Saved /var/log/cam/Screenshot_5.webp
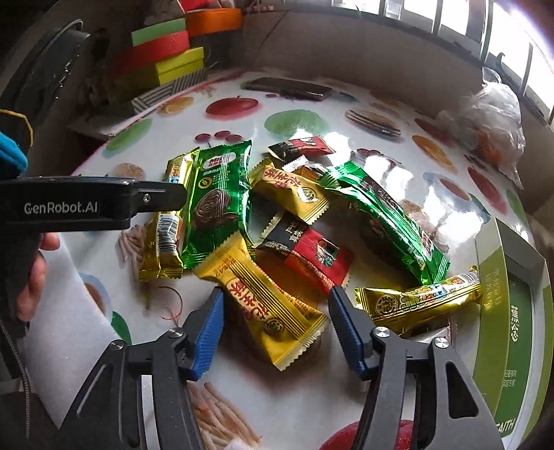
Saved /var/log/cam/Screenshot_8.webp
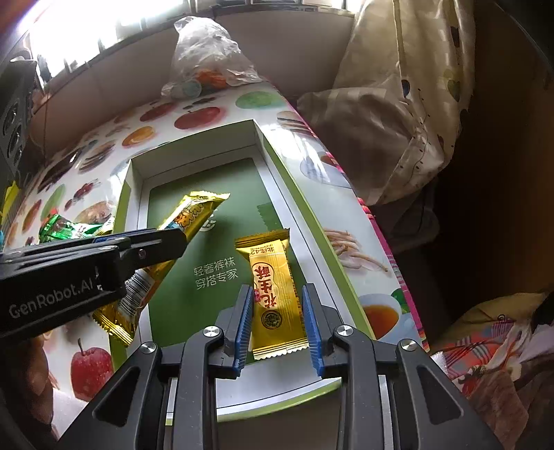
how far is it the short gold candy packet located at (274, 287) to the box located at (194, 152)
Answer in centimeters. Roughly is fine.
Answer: 18 cm.
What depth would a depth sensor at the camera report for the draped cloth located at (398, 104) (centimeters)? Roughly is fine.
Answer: 37 cm.
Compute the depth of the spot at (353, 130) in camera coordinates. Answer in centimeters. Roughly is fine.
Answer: 44 cm.
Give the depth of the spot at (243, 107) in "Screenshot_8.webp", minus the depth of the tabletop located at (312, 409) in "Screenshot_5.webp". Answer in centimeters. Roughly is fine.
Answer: 22 cm.
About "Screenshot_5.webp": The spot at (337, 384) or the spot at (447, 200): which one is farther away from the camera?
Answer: The spot at (447, 200).
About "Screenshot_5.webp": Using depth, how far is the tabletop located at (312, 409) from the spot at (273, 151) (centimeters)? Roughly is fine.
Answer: 22 cm.
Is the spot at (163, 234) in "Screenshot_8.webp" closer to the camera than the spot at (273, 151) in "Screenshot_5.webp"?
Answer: Yes.
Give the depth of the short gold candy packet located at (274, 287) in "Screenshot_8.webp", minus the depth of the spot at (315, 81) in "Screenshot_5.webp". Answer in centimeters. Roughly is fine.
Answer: -27 cm.
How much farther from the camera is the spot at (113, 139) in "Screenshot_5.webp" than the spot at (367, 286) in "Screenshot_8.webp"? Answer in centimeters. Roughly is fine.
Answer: 12 cm.
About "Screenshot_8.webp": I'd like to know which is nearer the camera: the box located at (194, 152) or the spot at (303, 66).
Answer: The box located at (194, 152).
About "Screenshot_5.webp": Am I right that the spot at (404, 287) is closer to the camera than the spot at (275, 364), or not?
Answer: No.
